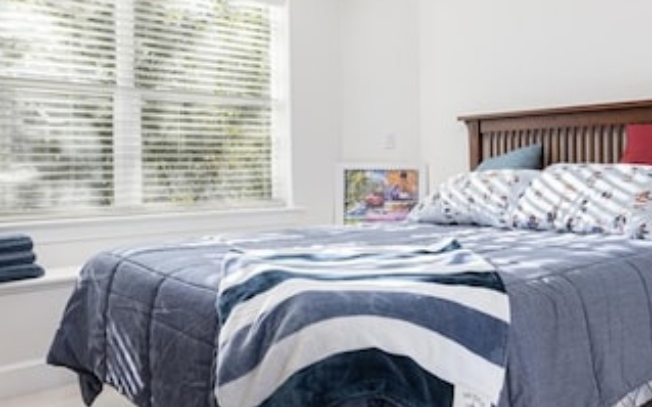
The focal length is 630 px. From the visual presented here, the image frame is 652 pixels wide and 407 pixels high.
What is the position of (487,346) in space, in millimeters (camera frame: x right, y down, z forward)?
(365, 322, 1376)

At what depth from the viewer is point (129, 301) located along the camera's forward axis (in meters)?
2.12

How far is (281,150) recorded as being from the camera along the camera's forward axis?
4.31 meters

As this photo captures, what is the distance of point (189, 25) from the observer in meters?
3.90

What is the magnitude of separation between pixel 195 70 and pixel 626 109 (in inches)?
98.7

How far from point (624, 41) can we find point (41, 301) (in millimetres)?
3127

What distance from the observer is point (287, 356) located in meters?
1.35

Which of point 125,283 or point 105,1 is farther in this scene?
point 105,1

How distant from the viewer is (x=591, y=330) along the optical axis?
5.46ft

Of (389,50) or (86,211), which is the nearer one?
(86,211)

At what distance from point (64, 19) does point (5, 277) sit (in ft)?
4.38

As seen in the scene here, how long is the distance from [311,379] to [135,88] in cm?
281

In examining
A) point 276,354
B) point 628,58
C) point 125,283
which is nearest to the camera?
point 276,354

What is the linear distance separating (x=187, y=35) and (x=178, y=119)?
1.65 ft

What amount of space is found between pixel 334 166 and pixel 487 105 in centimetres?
119

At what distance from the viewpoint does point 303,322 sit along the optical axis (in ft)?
4.48

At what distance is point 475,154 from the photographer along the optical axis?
12.4 ft

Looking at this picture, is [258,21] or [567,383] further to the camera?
[258,21]

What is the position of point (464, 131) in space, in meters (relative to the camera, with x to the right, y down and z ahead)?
(0.91, -0.47, 3.97)

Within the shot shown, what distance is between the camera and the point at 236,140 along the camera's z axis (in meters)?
4.13

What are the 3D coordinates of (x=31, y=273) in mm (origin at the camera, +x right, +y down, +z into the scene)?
(-1323, 315, 3212)

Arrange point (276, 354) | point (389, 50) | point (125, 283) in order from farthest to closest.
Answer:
1. point (389, 50)
2. point (125, 283)
3. point (276, 354)

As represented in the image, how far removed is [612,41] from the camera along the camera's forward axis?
3090 millimetres
